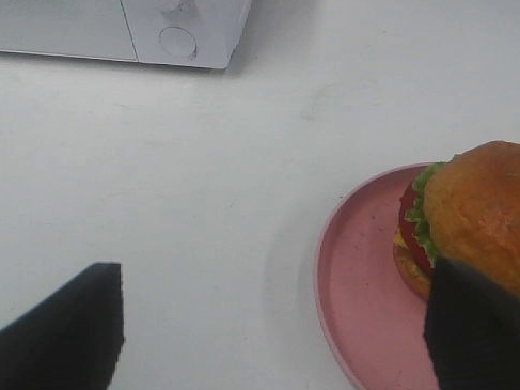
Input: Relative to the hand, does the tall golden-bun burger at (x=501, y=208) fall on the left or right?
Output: My answer: right.
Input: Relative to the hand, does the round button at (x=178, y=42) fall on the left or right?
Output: My answer: left.
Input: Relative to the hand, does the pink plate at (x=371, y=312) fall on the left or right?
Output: My answer: right.
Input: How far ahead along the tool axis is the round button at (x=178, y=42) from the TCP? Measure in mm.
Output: 418mm from the fingertips.
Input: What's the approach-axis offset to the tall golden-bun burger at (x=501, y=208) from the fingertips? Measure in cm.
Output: Roughly 16.4cm.
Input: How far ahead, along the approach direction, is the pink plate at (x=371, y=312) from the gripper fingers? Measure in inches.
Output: 8.2in.
